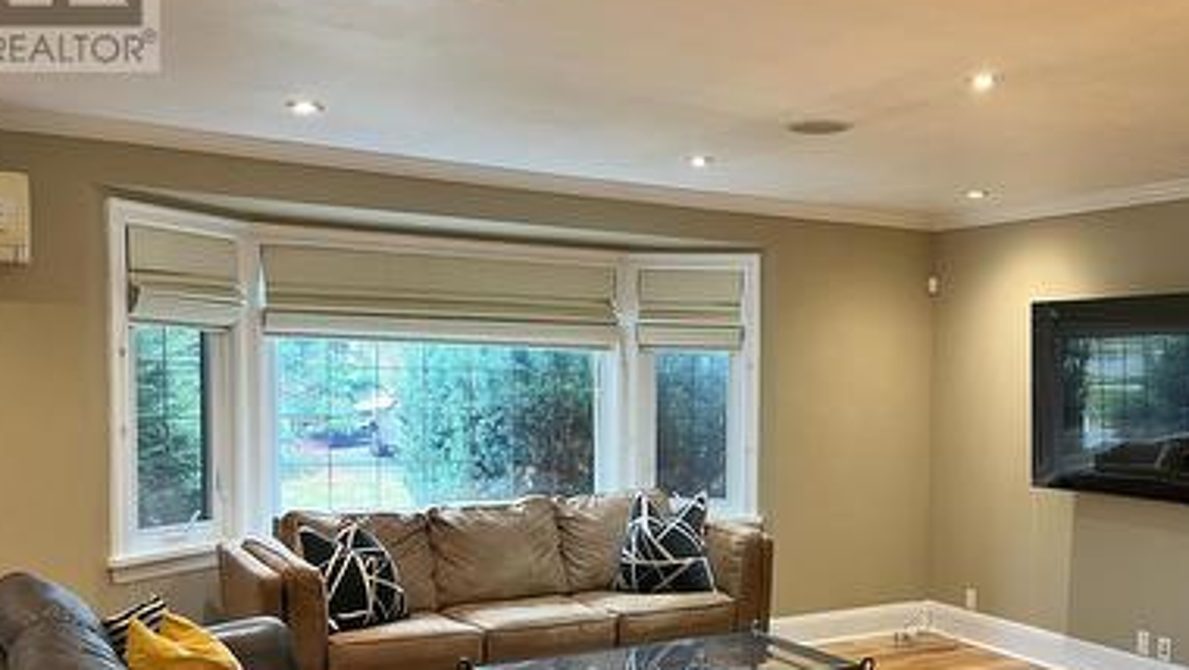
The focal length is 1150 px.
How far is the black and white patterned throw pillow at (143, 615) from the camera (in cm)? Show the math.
Opposite edges: (109, 644), (160, 597)
Real size ≈ 19.2 cm
Apparent size = sqrt((160 - 109)^2 + (644 - 597)^2) = 69 px
Depth = focal length * real size / apparent size = 1150 * 19.2 / 69 = 320.0 cm
